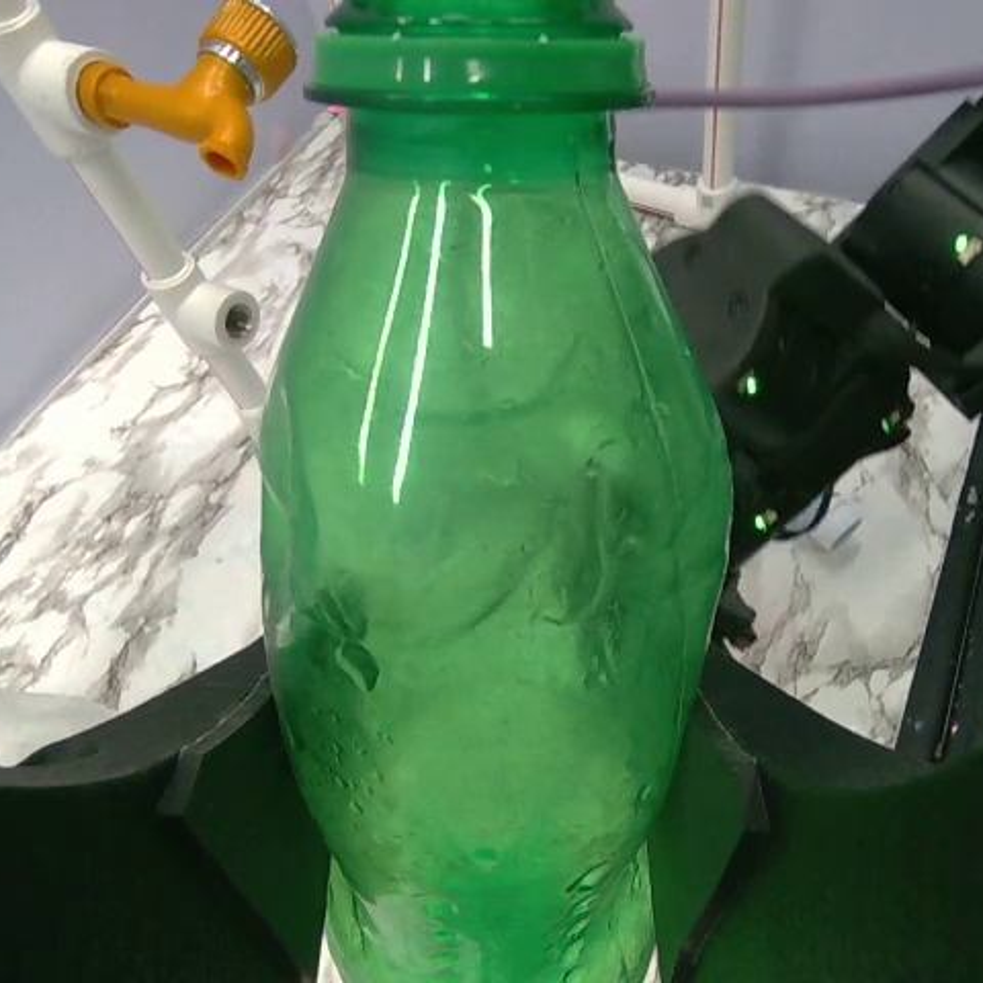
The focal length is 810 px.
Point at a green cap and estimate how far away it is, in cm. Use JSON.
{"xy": [439, 56], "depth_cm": 6.1}
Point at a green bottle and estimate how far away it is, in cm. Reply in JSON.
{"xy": [494, 461], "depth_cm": 7.0}
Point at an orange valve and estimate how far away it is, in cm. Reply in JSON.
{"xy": [244, 66], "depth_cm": 35.4}
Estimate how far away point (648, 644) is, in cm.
8.1
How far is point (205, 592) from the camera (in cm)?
56.1
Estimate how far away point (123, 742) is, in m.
0.078
